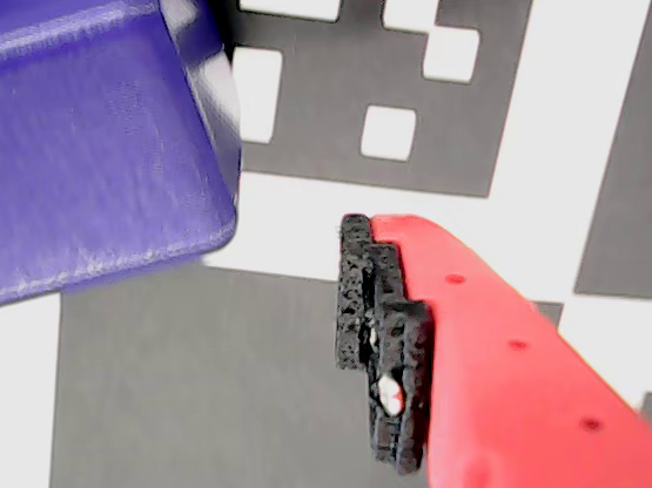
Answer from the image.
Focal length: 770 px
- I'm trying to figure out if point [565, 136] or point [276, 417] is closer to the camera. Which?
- point [565, 136]
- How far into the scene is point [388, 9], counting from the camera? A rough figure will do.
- roughly 211 millimeters
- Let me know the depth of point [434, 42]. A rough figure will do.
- roughly 215 millimeters
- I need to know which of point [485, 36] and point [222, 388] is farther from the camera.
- point [222, 388]
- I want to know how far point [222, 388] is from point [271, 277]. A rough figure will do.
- roughly 46 millimeters
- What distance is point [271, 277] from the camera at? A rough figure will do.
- roughly 246 millimeters
